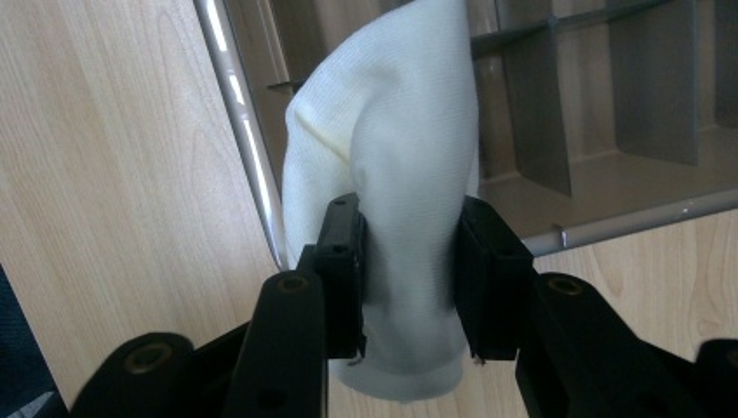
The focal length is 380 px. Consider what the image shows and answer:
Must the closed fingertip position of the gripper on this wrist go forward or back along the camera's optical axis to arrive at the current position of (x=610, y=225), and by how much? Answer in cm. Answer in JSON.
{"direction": "forward", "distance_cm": 2.7}

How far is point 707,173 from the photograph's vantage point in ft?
0.520

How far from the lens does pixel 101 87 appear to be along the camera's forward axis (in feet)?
0.624

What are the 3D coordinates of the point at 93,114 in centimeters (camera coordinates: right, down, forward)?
(-14.1, -4.9, 19.3)

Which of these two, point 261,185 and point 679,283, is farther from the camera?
point 679,283

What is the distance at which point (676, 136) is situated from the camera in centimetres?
18.0

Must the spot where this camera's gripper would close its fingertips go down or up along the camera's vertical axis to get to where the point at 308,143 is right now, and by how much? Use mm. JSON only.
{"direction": "up", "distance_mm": 24}

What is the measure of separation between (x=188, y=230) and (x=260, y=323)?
0.561 ft

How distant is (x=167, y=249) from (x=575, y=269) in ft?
0.792

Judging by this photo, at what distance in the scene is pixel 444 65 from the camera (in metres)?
0.079

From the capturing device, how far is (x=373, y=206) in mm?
91

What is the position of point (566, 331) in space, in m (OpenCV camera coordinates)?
(0.032, 0.020, 0.060)

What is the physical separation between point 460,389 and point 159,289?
0.647 ft

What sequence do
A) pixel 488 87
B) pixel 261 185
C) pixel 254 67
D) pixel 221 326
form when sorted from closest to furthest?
pixel 261 185
pixel 254 67
pixel 488 87
pixel 221 326

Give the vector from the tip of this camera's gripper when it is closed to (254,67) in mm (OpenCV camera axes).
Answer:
(-53, -62, 34)

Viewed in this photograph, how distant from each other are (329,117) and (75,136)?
175 mm

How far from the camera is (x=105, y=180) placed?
0.659ft

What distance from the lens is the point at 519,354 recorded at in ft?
0.252

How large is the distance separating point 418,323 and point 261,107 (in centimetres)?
8.9

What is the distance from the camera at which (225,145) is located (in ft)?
0.660

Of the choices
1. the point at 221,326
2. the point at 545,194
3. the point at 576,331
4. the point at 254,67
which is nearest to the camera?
the point at 576,331

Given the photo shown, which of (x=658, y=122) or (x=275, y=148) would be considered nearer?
(x=275, y=148)

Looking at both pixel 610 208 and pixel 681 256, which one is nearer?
pixel 610 208

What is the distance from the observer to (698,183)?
15.0 centimetres

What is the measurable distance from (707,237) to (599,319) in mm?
242

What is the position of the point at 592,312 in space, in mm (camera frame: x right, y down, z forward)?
(39, 18, 65)

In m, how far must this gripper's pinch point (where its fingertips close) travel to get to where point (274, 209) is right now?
0.039
